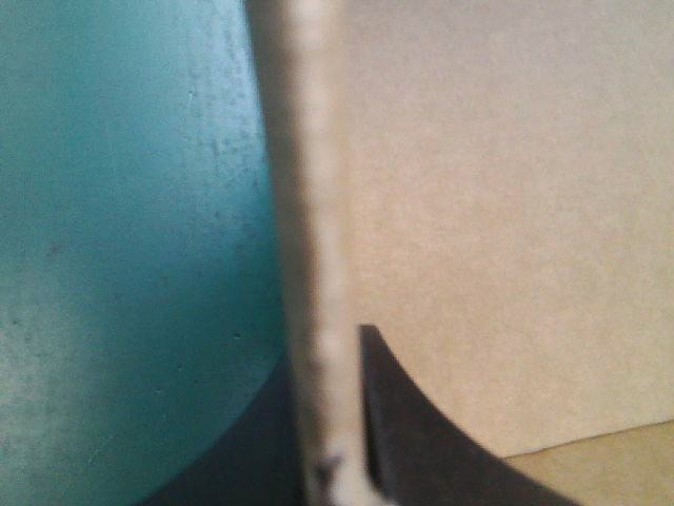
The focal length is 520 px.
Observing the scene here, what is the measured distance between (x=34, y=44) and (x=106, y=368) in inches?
6.22

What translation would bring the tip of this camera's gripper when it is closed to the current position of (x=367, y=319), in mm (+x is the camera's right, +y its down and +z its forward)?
(15, 14, 137)

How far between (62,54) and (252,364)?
0.176 metres

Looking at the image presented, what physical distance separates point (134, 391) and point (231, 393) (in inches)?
1.78

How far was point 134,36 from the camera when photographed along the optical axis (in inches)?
10.20

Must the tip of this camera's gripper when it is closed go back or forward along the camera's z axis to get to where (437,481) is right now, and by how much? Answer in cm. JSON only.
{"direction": "back", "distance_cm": 5.8}

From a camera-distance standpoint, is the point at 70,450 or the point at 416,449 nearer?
the point at 416,449

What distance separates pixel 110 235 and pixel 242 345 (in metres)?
0.083

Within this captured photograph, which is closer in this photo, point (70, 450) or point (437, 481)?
point (437, 481)

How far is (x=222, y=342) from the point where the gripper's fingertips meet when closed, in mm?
150

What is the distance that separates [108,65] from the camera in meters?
0.256

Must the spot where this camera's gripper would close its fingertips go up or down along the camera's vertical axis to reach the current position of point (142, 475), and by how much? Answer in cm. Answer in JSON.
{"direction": "down", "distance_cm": 8.6}

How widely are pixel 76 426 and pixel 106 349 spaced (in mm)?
37

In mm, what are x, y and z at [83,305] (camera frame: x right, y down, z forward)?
(-118, 37, 248)

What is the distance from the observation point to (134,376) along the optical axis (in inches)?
9.84

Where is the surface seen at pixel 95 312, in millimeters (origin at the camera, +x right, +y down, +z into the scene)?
(-112, 40, 249)

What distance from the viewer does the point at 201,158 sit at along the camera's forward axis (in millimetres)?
261

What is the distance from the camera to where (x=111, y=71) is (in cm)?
25.6

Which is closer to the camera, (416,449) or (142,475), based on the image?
(416,449)

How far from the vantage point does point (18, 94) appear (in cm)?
24.9

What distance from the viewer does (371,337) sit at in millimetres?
110

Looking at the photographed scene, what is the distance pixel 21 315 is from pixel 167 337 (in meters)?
0.066

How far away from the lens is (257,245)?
263 mm

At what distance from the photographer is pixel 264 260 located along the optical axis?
0.862ft

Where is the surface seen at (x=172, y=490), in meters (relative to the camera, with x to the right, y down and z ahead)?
(-0.019, 0.031, 0.062)
